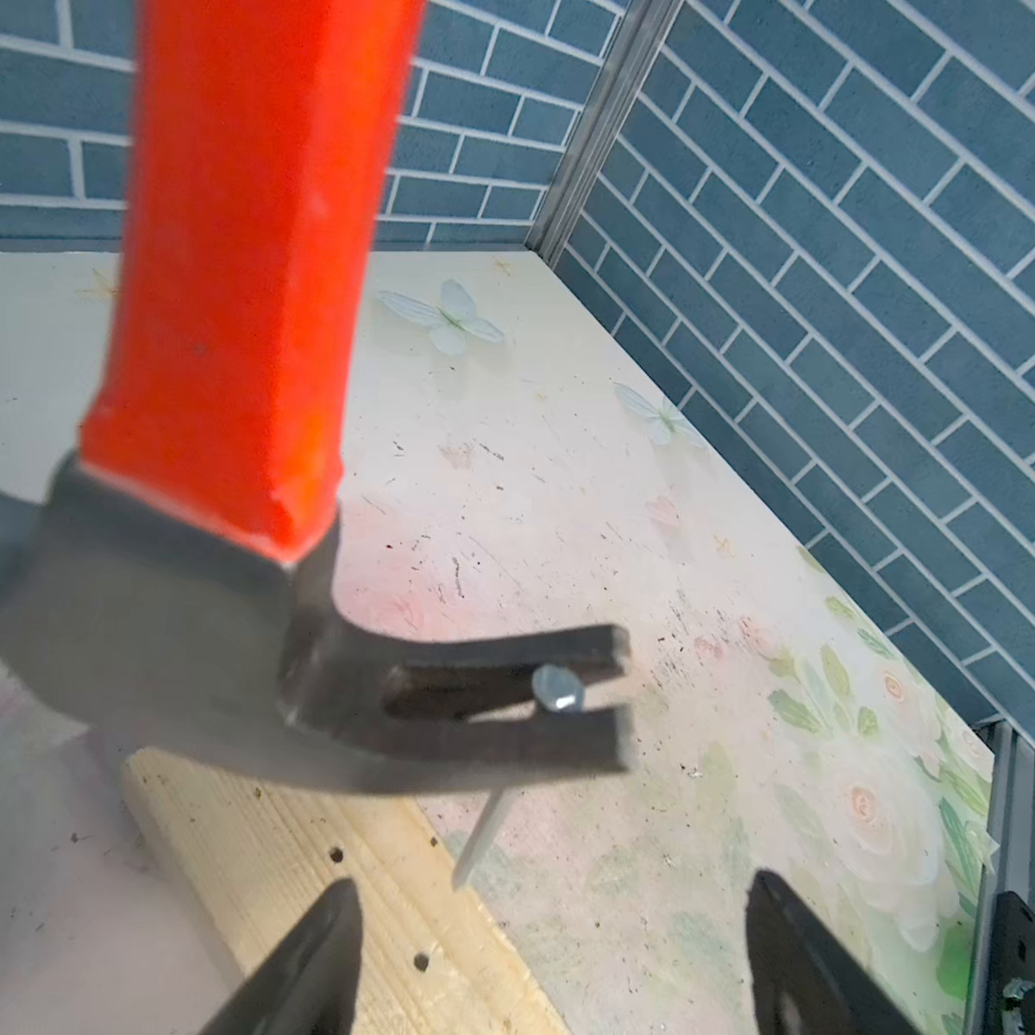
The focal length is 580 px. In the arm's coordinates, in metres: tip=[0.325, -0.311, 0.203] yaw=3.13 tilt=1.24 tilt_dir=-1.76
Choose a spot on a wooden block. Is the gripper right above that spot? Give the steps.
Wooden block: at (247, 838)
Going straight down, the gripper lands at: (321, 1009)
Offset right in the image ≈ -0.044 m
Offset up in the image ≈ 0.041 m
Image right, in the arm's axes = (cos(yaw), sin(yaw)) = (cos(3.13), sin(3.13)) = (-1.000, 0.012)
Image up, in the arm's axes = (-sin(yaw), cos(yaw)) = (-0.012, -1.000)
Move = offset right * image right + offset up * image up = -0.044 * (-1.000, 0.012) + 0.041 * (-0.012, -1.000) = (0.044, -0.042) m
Target = tip + move = (0.325, -0.311) + (0.044, -0.042) = (0.369, -0.353) m
Distance to move = sqrt(0.044^2 + (-0.042)^2) = 0.061 m
Lined up (within 0.02 m)? 0.061 >= 0.02, so no
